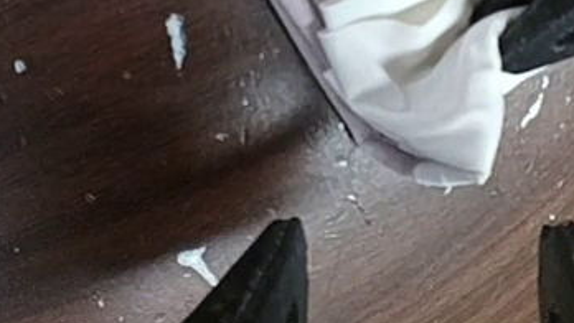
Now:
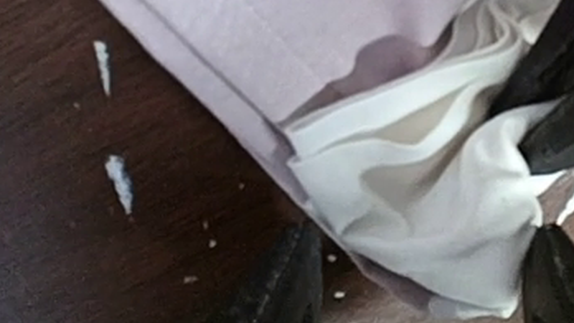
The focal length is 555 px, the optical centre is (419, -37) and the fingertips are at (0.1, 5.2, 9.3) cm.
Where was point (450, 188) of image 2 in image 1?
[442, 76]
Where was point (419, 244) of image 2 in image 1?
[413, 117]
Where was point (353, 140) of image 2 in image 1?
[372, 20]
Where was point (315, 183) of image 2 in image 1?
[337, 53]
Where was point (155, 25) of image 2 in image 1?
out of view
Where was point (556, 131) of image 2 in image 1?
[530, 21]
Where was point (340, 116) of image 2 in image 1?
out of view
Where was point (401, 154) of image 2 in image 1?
[407, 34]
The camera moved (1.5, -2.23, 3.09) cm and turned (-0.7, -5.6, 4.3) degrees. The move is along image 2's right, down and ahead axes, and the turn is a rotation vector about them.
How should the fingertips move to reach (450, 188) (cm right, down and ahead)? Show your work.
Same point in image 1: (442, 76)
Lens distortion: too large to triangulate
Estimated depth ≈ 9.5 cm
Right of the camera ≈ 0.6 cm
Down from the camera ≈ 4.1 cm
Offset = (right, down, depth) − fingertips = (0.6, 4.1, 9.5) − (0.1, 5.2, 9.3) = (0.5, -1.1, 0.2) cm
Would the fingertips close on that exact spot? maybe
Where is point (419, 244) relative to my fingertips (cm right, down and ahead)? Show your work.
Same point in image 1: (413, 117)
Lens distortion: too large to triangulate
Estimated depth ≈ 9.5 cm
Right of the camera ≈ 0.0 cm
Down from the camera ≈ 5.3 cm
Offset = (right, down, depth) − fingertips = (0.0, 5.3, 9.5) − (0.1, 5.2, 9.3) = (-0.1, 0.1, 0.2) cm
Would the fingertips close on that exact spot? yes
